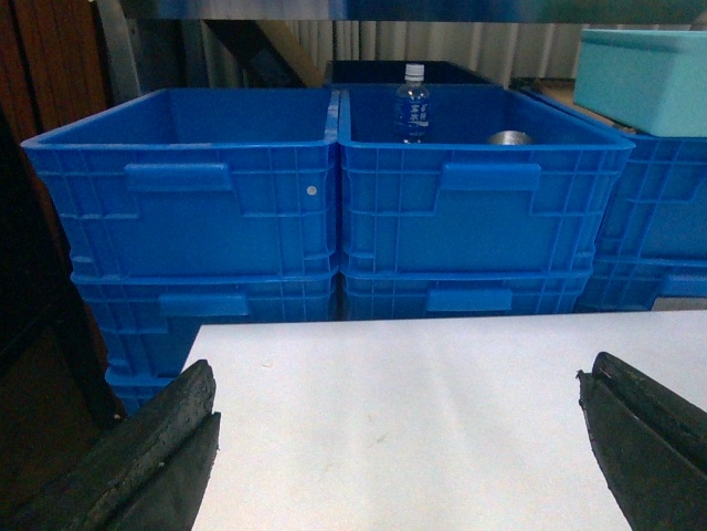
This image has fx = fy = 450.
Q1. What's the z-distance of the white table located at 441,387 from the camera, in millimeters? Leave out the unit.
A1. 448

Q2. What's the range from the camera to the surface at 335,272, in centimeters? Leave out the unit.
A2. 53.0

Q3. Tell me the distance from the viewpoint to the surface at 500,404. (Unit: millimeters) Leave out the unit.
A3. 430

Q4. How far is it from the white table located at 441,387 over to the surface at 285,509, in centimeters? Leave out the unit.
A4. 18.9

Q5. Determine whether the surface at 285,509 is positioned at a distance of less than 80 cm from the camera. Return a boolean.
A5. true

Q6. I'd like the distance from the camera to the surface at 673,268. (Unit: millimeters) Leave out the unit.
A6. 577

